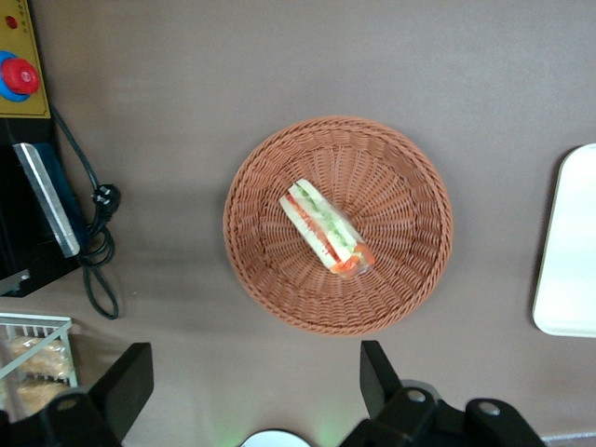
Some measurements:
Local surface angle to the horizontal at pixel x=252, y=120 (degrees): 0°
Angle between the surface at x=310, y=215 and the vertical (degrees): 37°
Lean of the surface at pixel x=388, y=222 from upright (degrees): 81°
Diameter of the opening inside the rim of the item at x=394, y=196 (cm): 27.2 cm
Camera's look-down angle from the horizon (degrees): 72°
